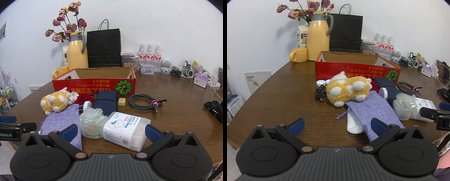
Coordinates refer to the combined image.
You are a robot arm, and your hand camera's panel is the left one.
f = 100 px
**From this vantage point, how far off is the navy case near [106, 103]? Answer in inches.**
11

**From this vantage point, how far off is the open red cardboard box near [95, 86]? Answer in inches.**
14

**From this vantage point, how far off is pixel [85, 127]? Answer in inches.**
7

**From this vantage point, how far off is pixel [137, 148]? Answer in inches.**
6

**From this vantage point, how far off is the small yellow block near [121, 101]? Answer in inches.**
13

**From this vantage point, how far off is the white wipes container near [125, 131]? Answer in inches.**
7

